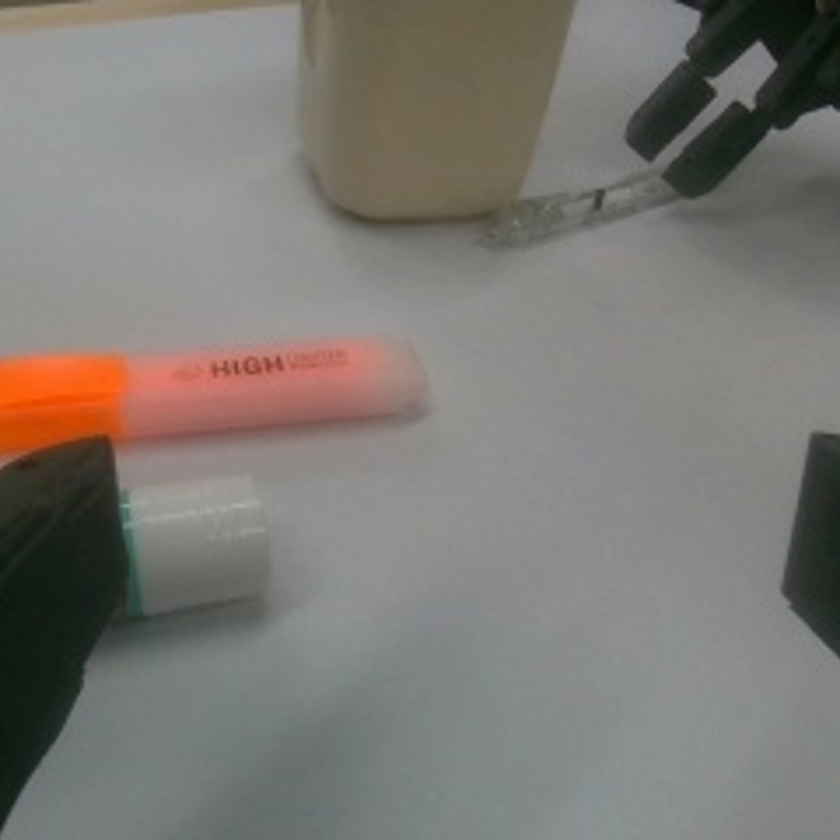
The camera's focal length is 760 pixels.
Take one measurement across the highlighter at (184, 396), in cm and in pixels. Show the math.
True size: about 2.1 cm
Edges: (180, 355), (188, 432)
Size in the image = sqrt((188 - 180)^2 + (432 - 355)^2) = 77 px
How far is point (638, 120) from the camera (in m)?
0.336
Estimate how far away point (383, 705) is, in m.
0.156
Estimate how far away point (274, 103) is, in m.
0.357
